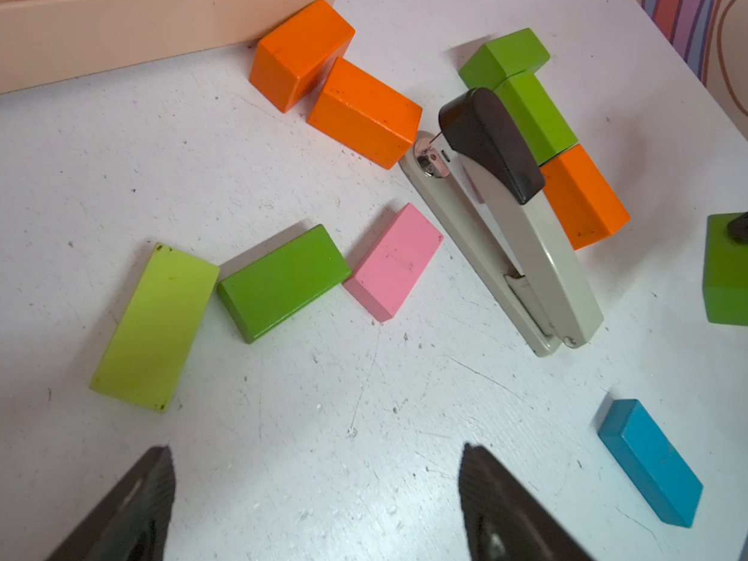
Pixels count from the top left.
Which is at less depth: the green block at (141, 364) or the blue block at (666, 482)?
The green block is in front.
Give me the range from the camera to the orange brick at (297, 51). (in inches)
That's 8.7 in.
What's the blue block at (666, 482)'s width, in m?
Something like 0.031 m.
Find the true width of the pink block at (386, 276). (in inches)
I'd say 1.1 in.
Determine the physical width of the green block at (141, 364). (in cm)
Around 2.9 cm, I'd say.
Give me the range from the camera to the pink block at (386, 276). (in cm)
Roughly 20.8 cm.
